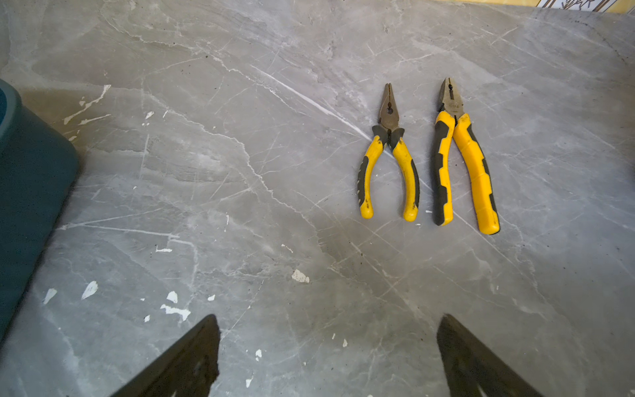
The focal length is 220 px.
Depth aside, aligning with the long-nosed pliers @ 387,131 needs a move of 6.5 cm to the right and 4.2 cm up.
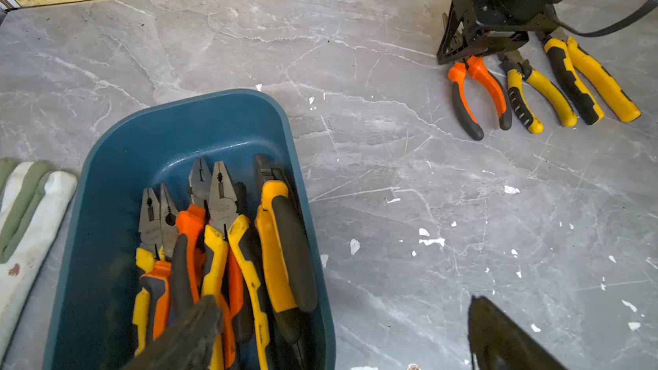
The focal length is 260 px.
Depth aside, aligning with the orange-handled pliers @ 472,67 needs a move of 15.8 cm to the right and 3.8 cm up.
